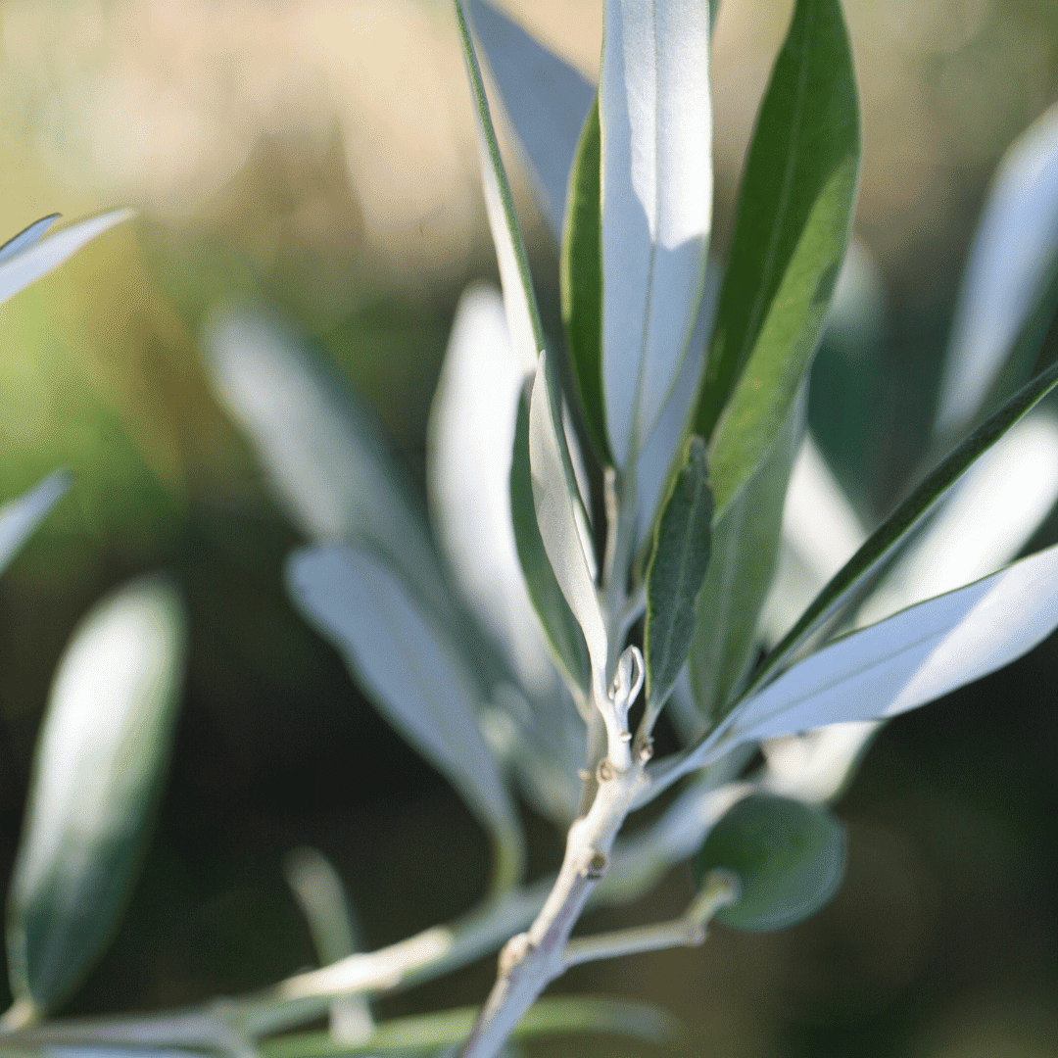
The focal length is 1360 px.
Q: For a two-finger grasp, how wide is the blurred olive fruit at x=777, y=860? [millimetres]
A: 14 mm
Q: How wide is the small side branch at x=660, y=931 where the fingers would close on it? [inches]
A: 0.1 in
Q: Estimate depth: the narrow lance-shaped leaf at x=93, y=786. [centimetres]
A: 16.4 cm
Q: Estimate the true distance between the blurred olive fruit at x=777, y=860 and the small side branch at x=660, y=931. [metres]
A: 0.012 m
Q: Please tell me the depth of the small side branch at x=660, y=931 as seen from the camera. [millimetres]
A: 122 mm
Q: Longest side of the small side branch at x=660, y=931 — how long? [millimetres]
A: 17 mm
